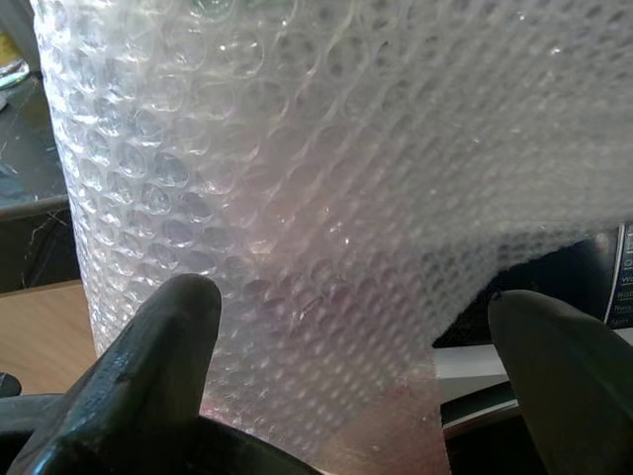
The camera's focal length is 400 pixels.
range to the surface at (x=410, y=49):
9.7 cm
true distance the surface at (x=600, y=442) to the surface at (x=264, y=215):
8.4 cm
z offset the surface at (x=230, y=353) from the surface at (x=385, y=138):
2.3 cm
camera range to the surface at (x=600, y=442):
6.5 cm
